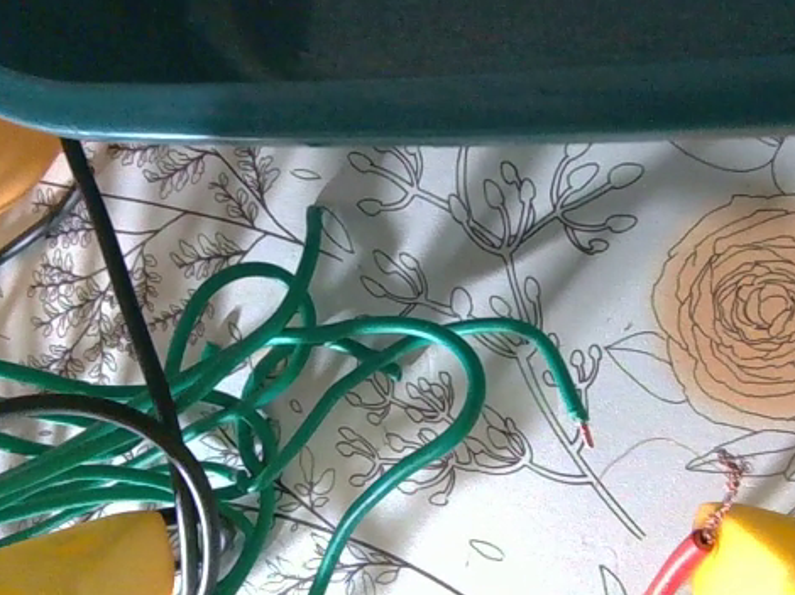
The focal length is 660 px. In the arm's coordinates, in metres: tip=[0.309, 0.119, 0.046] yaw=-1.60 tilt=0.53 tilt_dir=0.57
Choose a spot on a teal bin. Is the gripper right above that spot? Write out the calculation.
Teal bin: pixel (285, 12)
Where the gripper would land: (485, 474)
Error right in the picture ≈ -0.037 m
Error up in the picture ≈ 0.091 m
Picture right, in the arm's axes = (cos(yaw), sin(yaw)) = (cos(-1.60), sin(-1.60)) = (-0.029, -1.000)
Picture up, in the arm's axes = (-sin(yaw), cos(yaw)) = (1.000, -0.029)
Move = error right × picture right + error up × picture up = -0.037 × (-0.029, -1.000) + 0.091 × (1.000, -0.029) = (0.092, 0.034) m
New position = tip + move = (0.309, 0.119) + (0.092, 0.034) = (0.401, 0.153) m
Distance to move = √(0.092² + 0.034²) = 0.098 m
Lined up (within 0.02 m)? 0.098 ≥ 0.02, so no
